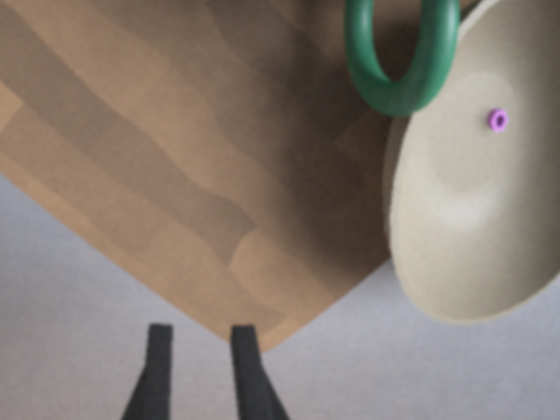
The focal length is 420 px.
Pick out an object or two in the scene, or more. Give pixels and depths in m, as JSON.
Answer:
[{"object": "bowl", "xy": [519, 176], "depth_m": 0.204}, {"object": "nut", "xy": [499, 122], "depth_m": 0.185}]

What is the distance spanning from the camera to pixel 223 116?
0.513 feet

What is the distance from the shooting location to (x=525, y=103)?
0.187m

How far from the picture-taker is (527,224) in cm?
20.3

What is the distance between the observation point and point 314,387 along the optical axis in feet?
0.831

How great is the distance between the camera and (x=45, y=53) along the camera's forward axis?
126mm

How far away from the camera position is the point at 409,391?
28.7cm

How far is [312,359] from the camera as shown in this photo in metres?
0.238

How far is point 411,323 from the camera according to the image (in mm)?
246
